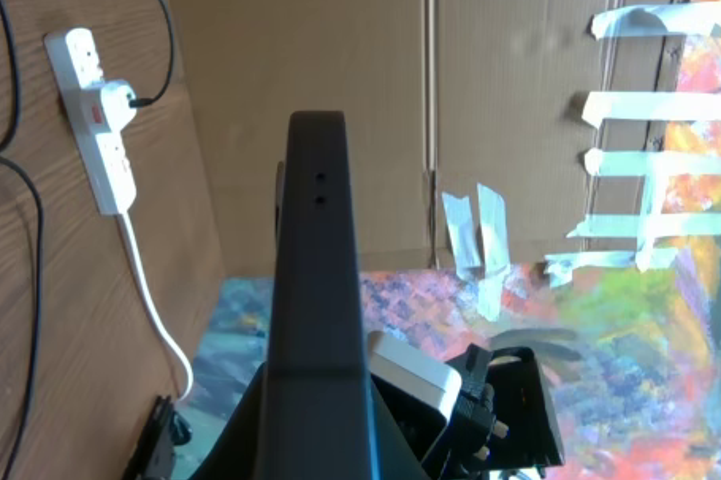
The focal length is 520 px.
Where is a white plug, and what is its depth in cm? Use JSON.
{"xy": [95, 99], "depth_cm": 52.7}
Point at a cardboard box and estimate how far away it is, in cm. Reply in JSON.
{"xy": [400, 21], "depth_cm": 89.2}
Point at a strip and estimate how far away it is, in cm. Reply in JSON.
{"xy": [645, 106], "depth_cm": 93.5}
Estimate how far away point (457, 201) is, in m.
1.031
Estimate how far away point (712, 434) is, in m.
1.261
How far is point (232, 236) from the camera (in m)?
1.075
